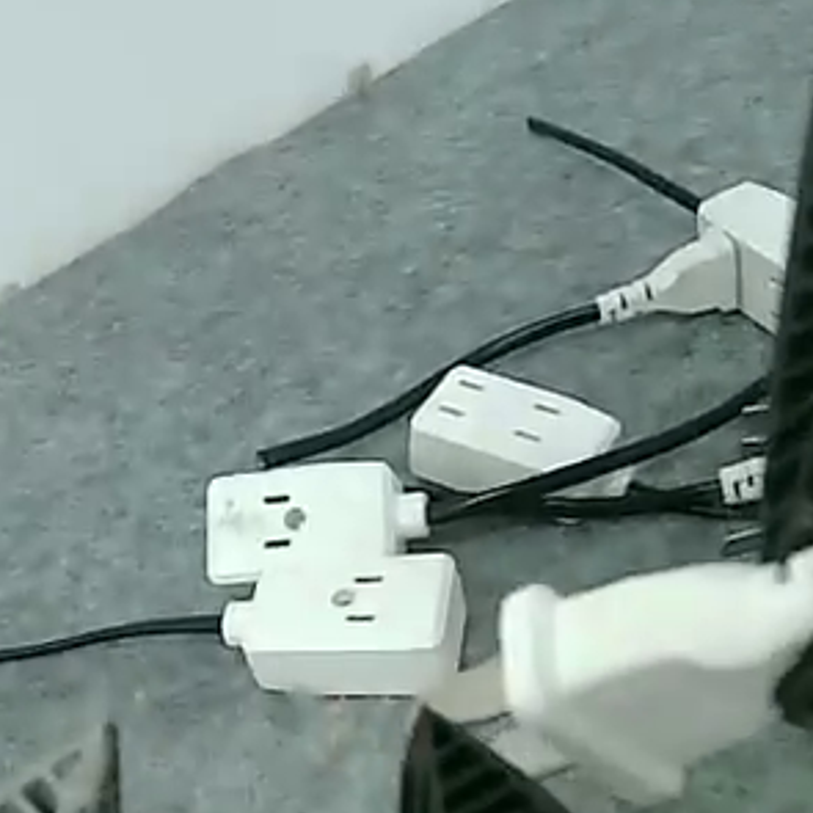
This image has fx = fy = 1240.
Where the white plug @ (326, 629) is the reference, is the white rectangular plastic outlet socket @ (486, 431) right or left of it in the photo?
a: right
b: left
a

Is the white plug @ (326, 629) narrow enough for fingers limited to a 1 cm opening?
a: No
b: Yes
a

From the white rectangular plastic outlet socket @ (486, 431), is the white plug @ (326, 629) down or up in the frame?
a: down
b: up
a

